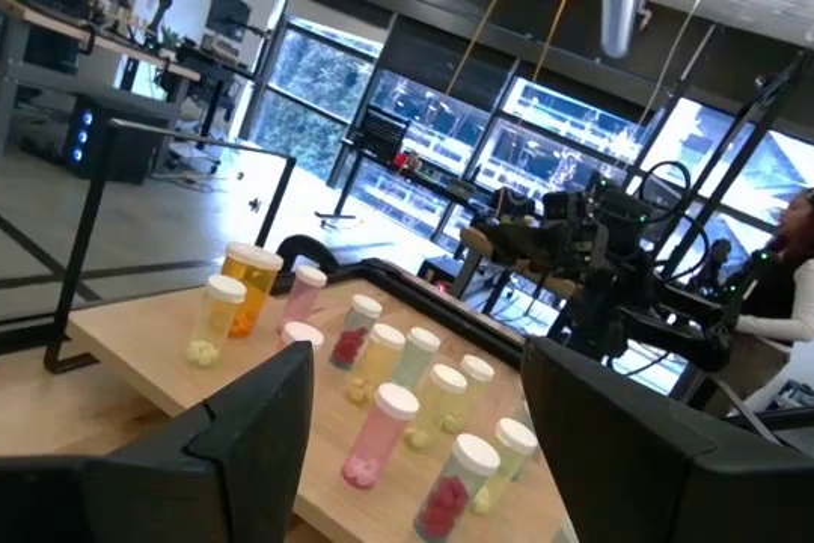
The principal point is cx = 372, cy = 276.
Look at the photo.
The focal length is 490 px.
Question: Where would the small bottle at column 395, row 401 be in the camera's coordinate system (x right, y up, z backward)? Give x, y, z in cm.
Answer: (1.3, -7.3, -28.2)

